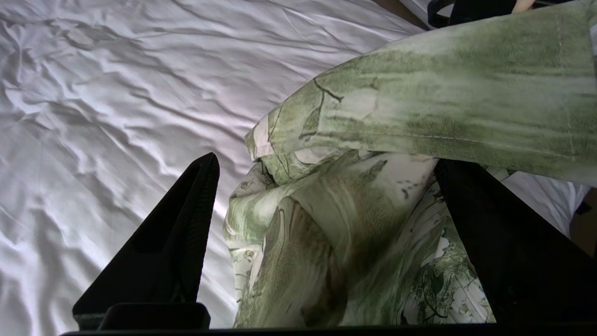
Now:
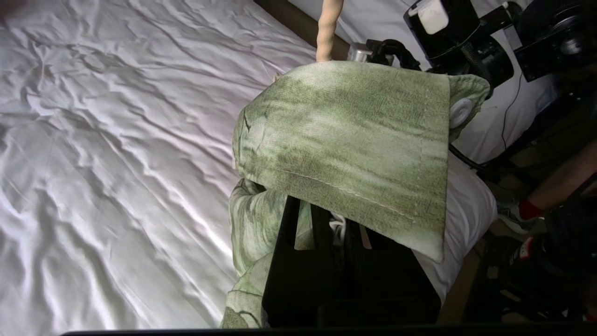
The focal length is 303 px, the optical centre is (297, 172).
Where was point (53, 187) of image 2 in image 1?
[52, 204]
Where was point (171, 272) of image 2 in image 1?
[214, 302]
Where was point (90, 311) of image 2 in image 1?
out of view
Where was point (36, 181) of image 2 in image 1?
[29, 199]
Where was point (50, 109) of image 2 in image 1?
[36, 105]
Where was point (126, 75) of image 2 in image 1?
[121, 49]
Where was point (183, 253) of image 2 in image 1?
[225, 272]
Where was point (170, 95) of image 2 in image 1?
[177, 68]
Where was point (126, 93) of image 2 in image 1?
[123, 71]
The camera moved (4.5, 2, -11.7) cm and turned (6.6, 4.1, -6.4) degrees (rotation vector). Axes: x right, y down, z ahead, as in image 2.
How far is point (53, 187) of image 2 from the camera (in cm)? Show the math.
In image 1: (52, 204)
Lens distortion: small
Corrected for the turn = (52, 204) rotated by (-6.6, -4.1, 6.4) degrees = (6, 212)
Parallax in x = 6 − 53 = -47 px
Pixels from centre = 6 − 297 = -291 px
Depth = (focal length × move right − pixels from centre × move ahead) / parallax = (303 × 4.5 − (-291) × (-11.7)) / (-47) = (1363.5 − 3404.7) / (-47) = -2041.2 / (-47) = 43.4 cm
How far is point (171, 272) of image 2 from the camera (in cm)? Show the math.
In image 1: (214, 302)
Lens distortion: small
Corrected for the turn = (214, 302) rotated by (-6.6, -4.1, 6.4) degrees = (167, 337)
Parallax in y = 337 − 272 = 65 px
Pixels from centre = 337 − 172 = 165 px
Depth = (focal length × move down − pixels from centre × move ahead) / parallax = (303 × 2 − 165 × (-11.7)) / 65 = (606 − (-1930.5)) / 65 = 2536.5 / 65 = 39.0 cm
